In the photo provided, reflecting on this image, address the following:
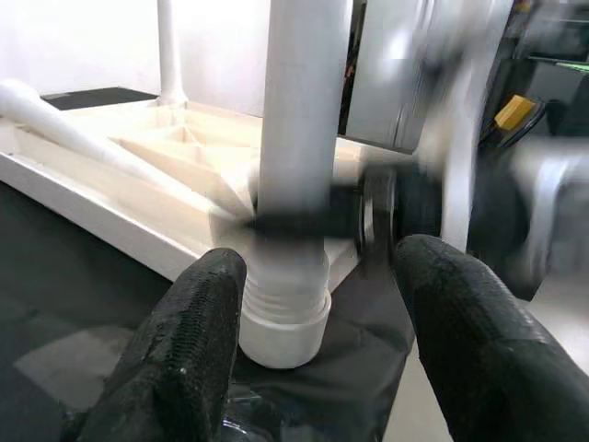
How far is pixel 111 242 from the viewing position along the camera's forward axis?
31.8cm

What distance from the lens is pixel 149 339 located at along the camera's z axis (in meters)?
0.062

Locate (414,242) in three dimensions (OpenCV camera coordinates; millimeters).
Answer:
(28, 5, 89)

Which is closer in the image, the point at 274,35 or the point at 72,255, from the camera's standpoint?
the point at 274,35

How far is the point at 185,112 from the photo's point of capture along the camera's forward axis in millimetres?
604

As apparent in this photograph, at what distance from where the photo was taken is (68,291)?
284mm

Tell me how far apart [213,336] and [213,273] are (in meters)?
0.016

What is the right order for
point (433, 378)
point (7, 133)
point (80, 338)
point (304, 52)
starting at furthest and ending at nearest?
1. point (7, 133)
2. point (80, 338)
3. point (304, 52)
4. point (433, 378)

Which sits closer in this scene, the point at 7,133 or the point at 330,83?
the point at 330,83

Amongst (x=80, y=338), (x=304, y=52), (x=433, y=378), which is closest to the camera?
(x=433, y=378)

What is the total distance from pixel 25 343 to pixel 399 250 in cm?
26.1

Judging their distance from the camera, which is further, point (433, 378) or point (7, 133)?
point (7, 133)

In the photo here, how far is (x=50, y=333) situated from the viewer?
0.818ft

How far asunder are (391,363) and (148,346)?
0.239m

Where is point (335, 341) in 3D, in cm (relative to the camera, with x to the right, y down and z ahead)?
(2.8, 8.9, 27.9)

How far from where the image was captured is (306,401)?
9.15 inches

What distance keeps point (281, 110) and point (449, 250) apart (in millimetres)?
131

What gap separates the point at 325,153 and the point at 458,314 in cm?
13.2

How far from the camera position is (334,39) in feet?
0.587

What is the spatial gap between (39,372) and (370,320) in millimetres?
228

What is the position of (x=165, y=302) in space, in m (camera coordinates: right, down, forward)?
(-0.026, 0.016, 0.073)

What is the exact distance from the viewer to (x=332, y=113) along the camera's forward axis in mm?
191

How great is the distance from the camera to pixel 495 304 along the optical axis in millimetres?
63
